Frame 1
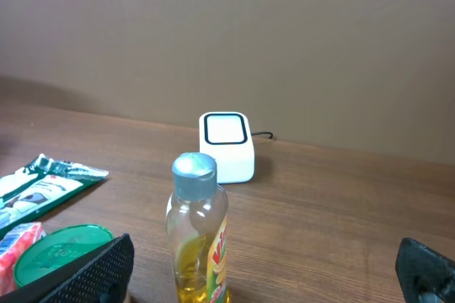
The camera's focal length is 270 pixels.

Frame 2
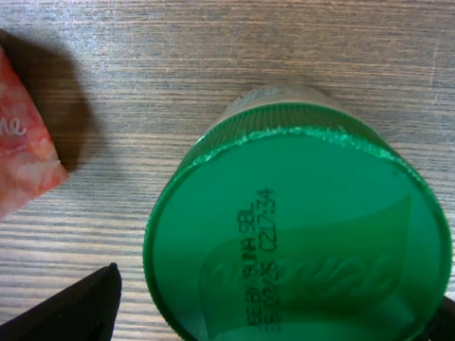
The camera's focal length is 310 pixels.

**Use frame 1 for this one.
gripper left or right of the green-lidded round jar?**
right

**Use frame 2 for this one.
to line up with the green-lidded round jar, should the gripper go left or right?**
right

